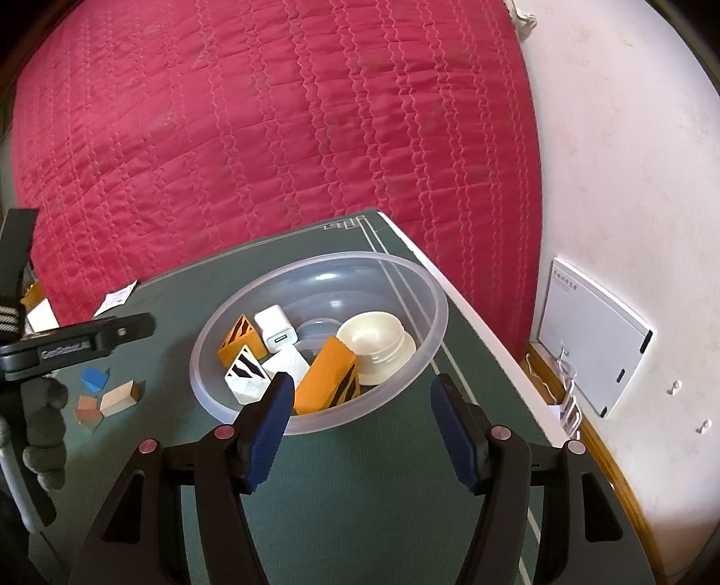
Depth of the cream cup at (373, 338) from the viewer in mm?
The cream cup at (373, 338) appears at a camera distance of 205 mm.
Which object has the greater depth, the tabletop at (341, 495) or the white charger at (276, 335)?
Of the tabletop at (341, 495) and the white charger at (276, 335), the one sitting further away is the white charger.
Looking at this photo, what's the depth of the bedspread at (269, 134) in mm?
The depth of the bedspread at (269, 134) is 481 mm.
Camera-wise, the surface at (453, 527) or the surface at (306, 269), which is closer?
Of the two, the surface at (453, 527) and the surface at (306, 269), the one nearest the camera is the surface at (453, 527).
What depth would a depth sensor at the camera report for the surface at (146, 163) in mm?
By my estimate, the surface at (146, 163) is 441 mm from the camera.
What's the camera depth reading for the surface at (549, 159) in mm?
The picture puts the surface at (549, 159) at a depth of 555 mm.
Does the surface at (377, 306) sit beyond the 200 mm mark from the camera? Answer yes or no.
Yes.
